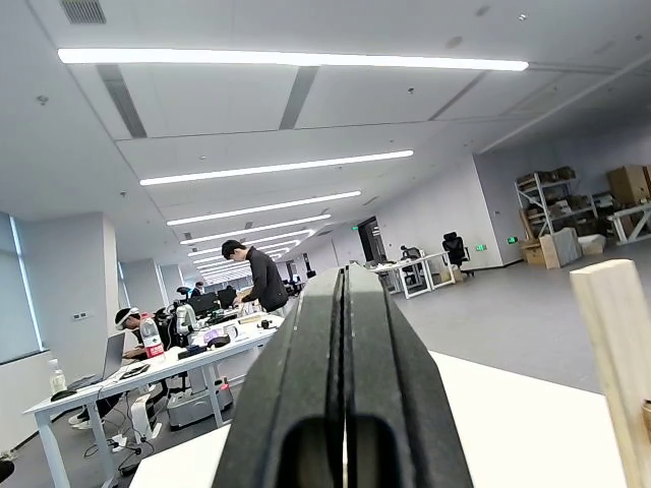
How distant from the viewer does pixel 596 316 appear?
0.19 metres

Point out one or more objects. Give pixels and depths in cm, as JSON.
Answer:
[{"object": "lone leg", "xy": [614, 357], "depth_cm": 18.6}]

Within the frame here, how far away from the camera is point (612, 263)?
0.637 feet

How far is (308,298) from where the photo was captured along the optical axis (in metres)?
0.08

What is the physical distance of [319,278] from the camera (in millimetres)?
89

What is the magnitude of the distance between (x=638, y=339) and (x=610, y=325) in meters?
0.02

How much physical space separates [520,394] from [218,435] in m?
0.61

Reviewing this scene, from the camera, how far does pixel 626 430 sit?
7.14 inches

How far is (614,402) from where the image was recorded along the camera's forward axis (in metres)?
0.19

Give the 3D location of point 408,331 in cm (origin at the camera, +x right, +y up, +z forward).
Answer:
(1.6, -1.6, 6.7)

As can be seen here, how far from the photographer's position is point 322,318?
71mm

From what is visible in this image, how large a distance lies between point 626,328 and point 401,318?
20.2 cm

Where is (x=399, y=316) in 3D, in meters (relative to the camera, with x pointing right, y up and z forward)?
(0.014, -0.013, 0.071)

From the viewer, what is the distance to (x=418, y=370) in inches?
2.37
